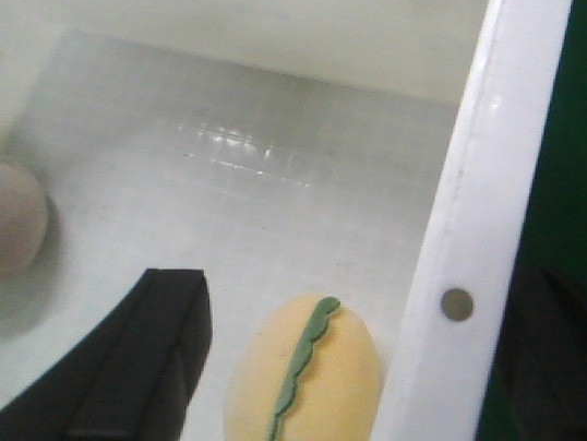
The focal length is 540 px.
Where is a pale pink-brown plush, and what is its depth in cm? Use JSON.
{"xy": [16, 217], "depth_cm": 33.7}
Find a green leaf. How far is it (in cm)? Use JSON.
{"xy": [288, 390], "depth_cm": 25.6}
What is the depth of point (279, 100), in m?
0.36
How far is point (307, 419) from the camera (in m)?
0.25
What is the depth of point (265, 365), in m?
0.28
